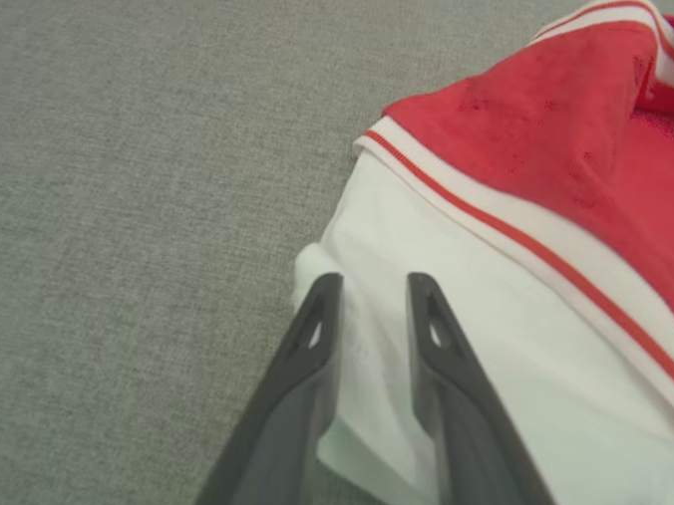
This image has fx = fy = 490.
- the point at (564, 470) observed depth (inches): 4.1
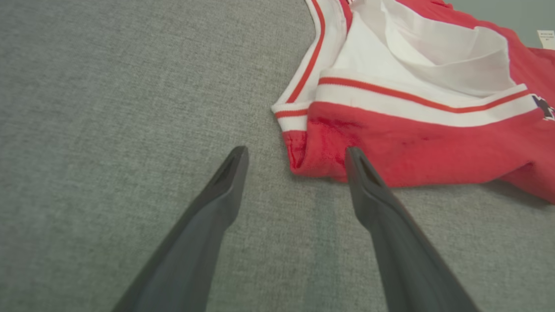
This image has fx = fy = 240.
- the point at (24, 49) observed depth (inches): 4.3
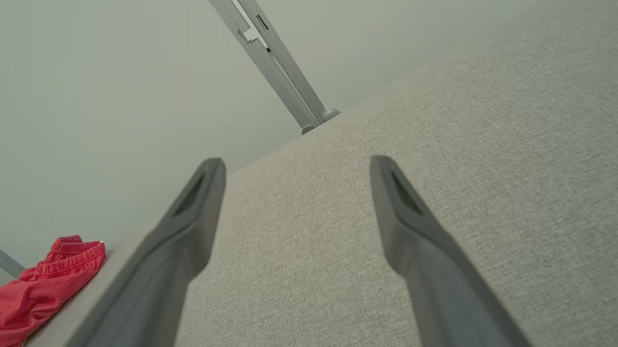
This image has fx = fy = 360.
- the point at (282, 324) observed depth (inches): 10.8
